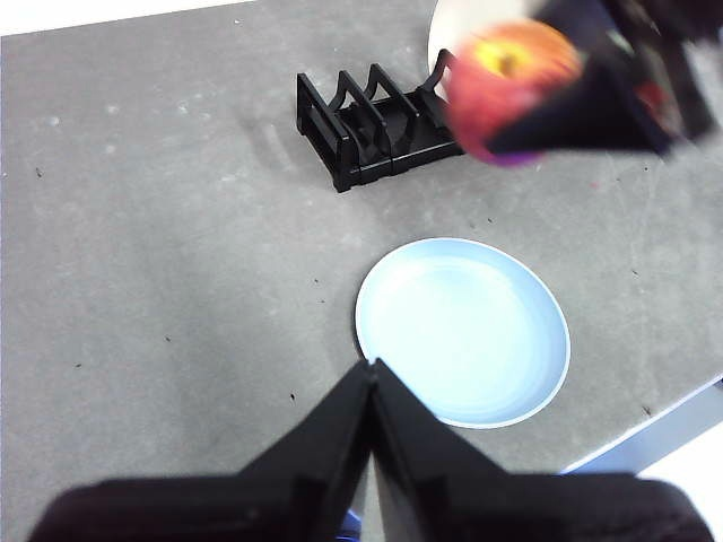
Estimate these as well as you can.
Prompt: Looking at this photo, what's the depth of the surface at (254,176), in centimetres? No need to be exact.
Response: 58cm.

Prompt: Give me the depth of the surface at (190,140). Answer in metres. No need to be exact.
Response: 0.60m.

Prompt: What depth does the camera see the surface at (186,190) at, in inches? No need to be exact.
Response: 22in.

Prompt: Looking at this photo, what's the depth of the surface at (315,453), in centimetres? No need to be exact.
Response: 8cm.

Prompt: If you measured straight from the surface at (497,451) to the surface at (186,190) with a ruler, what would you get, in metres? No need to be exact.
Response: 0.41m.

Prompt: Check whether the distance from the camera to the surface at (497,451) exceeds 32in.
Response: No.

